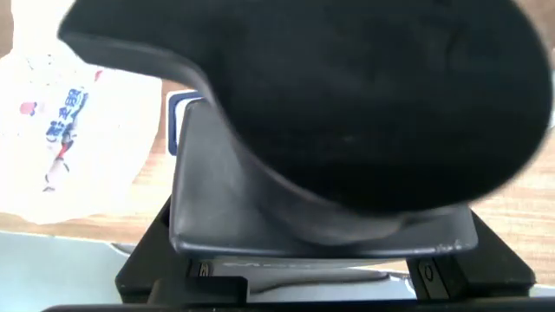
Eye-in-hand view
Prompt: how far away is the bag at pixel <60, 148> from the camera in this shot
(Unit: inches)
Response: 18.1 in from the camera.

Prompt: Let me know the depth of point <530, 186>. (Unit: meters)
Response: 0.375 m.

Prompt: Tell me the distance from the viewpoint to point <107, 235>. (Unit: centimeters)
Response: Close to 40.0 cm.

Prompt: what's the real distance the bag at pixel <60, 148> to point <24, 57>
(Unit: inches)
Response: I get 5.7 in.

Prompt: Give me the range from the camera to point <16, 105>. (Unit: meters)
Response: It's roughly 0.432 m from the lens.

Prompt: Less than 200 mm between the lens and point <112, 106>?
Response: nope

